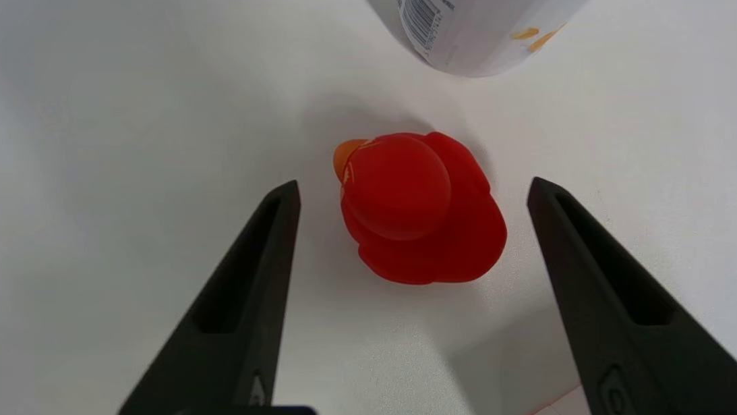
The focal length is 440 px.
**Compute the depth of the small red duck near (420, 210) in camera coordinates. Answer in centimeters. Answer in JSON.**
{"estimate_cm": 11.2}

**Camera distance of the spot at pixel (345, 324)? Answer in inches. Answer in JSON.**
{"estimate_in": 5.8}

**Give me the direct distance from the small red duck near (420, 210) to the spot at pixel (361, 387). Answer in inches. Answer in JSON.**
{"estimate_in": 2.8}

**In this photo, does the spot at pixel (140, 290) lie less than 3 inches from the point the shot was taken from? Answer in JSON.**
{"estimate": false}

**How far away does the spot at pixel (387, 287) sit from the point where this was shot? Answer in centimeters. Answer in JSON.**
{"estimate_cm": 14.8}

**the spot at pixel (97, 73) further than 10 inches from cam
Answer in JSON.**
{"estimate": false}

